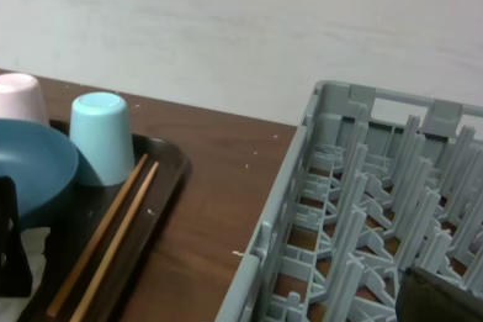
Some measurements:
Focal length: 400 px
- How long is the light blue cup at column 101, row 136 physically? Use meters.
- 0.100 meters.
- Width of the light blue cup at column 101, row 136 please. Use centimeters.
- 6.0 centimeters.
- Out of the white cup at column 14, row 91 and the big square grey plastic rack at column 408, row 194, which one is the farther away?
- The white cup.
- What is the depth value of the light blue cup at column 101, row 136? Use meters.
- 0.407 meters.
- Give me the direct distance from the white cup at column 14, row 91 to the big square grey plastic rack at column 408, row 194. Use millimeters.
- 416 millimeters.
